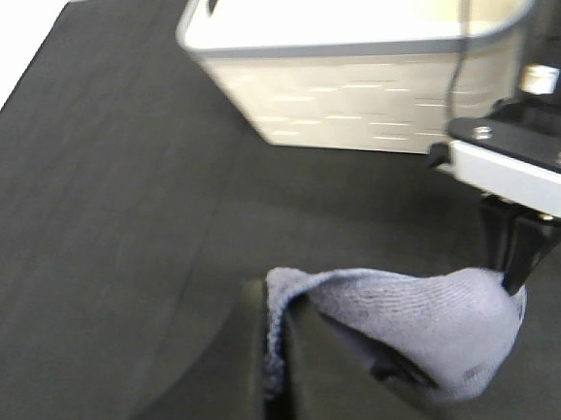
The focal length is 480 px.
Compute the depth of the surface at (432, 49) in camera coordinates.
Around 417 mm.

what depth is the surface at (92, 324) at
Maybe 644 mm.

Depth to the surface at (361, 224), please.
The surface at (361, 224) sits about 580 mm away.

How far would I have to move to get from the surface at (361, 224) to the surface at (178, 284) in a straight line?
Best guess: 249 mm.

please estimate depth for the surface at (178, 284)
Depth: 628 mm.

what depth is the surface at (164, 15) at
Roughly 932 mm from the viewpoint.

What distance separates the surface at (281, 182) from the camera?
Roughly 648 mm from the viewpoint.

